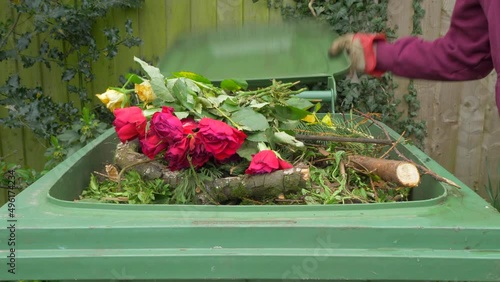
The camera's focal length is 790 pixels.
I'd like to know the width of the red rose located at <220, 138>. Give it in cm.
6.1 centimetres

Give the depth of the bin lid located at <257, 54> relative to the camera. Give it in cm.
190.3 centimetres

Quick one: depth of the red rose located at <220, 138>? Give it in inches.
57.9 inches

